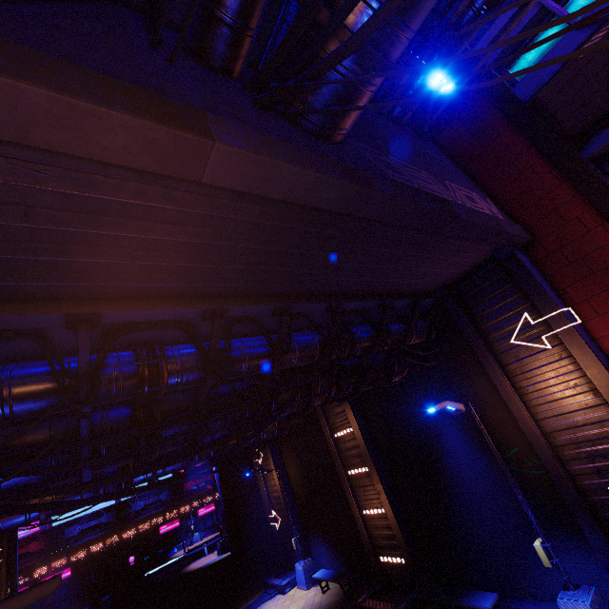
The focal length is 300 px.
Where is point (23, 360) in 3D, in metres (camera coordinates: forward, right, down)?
(4.93, -4.55, 0.90)

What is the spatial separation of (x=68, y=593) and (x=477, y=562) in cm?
4578

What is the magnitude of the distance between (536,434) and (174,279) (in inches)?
390

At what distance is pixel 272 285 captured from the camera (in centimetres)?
594

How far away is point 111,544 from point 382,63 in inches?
2050

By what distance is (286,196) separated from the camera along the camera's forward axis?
154 inches

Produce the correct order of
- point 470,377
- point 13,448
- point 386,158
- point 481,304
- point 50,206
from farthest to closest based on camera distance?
1. point 470,377
2. point 481,304
3. point 386,158
4. point 13,448
5. point 50,206

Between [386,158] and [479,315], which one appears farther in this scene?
[479,315]

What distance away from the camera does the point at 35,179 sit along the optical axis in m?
2.72

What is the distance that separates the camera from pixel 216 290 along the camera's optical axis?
5383mm

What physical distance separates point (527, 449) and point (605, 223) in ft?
21.9

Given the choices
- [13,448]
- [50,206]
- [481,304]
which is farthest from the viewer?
[481,304]

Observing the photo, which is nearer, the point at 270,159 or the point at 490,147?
the point at 270,159

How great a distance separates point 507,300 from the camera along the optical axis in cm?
895

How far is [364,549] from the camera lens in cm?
1444

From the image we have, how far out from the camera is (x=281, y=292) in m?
6.31

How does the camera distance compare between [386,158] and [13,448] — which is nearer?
[13,448]

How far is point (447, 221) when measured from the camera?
6.00 m

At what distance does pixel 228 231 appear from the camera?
418 cm

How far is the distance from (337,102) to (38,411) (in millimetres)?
6325

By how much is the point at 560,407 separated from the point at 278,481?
15943 millimetres

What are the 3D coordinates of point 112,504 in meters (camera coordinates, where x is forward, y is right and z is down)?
(28.27, -17.80, 18.59)

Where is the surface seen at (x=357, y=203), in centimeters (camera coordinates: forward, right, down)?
(452, 78, -150)
